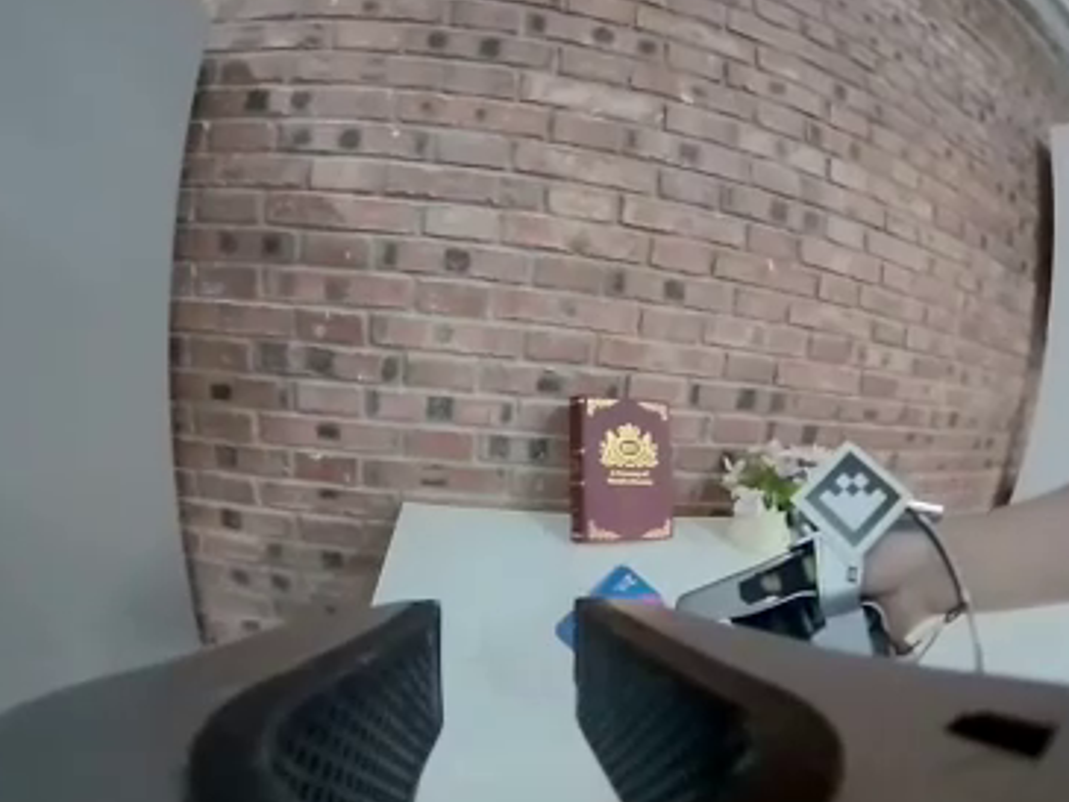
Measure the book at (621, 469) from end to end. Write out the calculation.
Real span ≈ 21.2 cm
Edges: (621, 401), (621, 539)
Apparent span = 539 − 401 = 138 px
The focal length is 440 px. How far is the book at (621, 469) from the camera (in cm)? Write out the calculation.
Distance from the camera = focal length × real span / apparent span = 440 × 21.2 / 138 = 67.6 cm
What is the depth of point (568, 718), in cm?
33.2
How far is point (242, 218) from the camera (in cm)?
62.1
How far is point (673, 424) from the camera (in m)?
0.748
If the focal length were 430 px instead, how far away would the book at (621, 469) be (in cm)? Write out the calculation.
Distance from the camera = focal length × real span / apparent span = 430 × 21.2 / 138 = 66.1 cm
